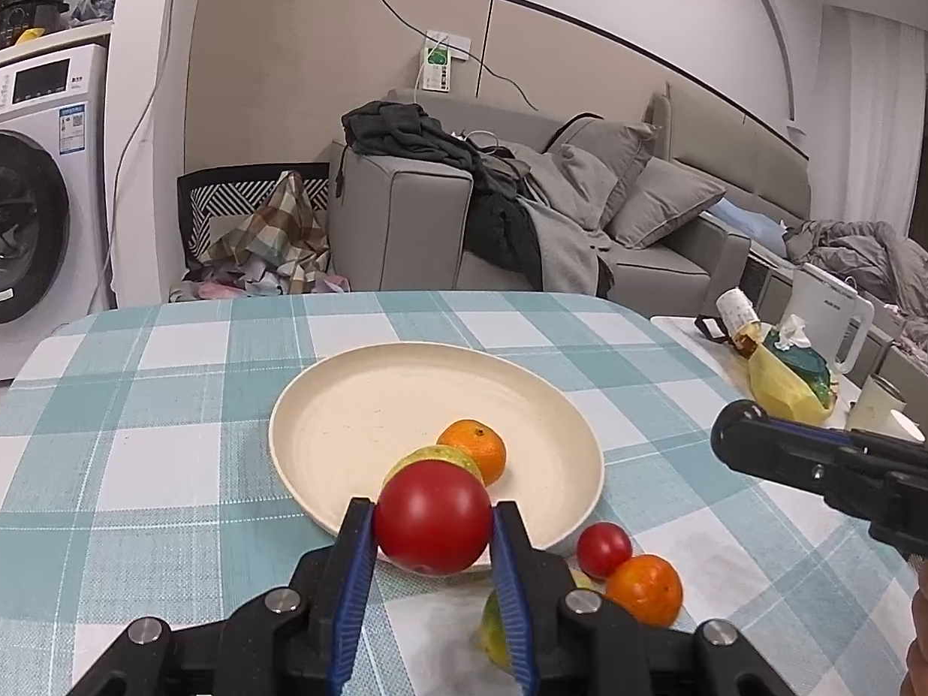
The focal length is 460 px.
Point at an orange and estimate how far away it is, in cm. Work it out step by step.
Location: (476, 438)
Opposite edges: (451, 424), (503, 470)
Size in pixels = sqrt((503 - 451)**2 + (470 - 424)**2) = 69 px
Real size ~ 3.9 cm
Distance = focal length * real size / size in pixels = 460 * 3.9 / 69 = 26.0 cm
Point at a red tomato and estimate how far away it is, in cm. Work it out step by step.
Location: (435, 510)
Opposite edges: (416, 571), (452, 463)
Size in pixels = sqrt((452 - 416)**2 + (571 - 463)**2) = 114 px
Real size ~ 2.9 cm
Distance = focal length * real size / size in pixels = 460 * 2.9 / 114 = 11.7 cm
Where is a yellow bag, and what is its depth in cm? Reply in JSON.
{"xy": [781, 391], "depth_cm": 54.2}
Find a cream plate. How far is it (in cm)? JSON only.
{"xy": [355, 411], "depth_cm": 30.4}
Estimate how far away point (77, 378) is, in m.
0.292
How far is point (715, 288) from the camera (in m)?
1.402
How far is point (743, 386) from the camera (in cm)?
64.9
